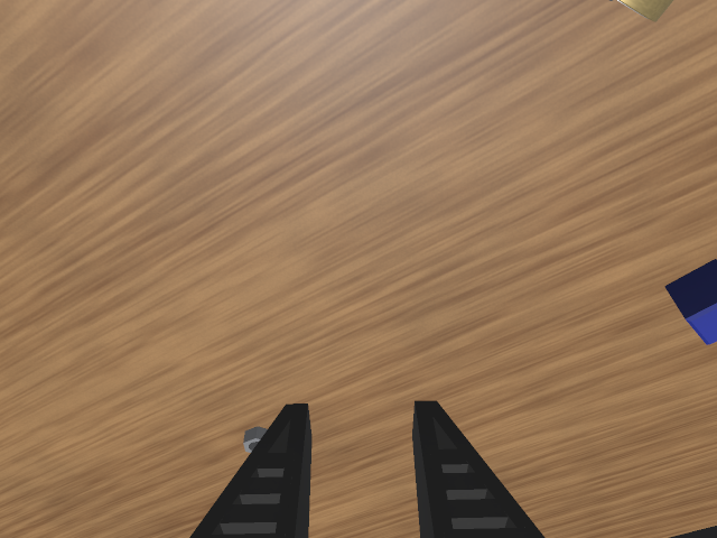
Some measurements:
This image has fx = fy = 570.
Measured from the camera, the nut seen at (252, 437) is 26.8 cm away.
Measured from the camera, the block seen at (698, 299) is 20.2 cm away.
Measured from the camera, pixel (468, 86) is 16.4 cm away.
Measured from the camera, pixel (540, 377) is 25.1 cm away.
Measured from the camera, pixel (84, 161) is 17.7 cm away.
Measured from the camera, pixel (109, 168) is 17.9 cm away.
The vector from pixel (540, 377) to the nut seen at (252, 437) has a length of 13.5 cm.
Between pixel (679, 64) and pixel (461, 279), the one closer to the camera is pixel (679, 64).
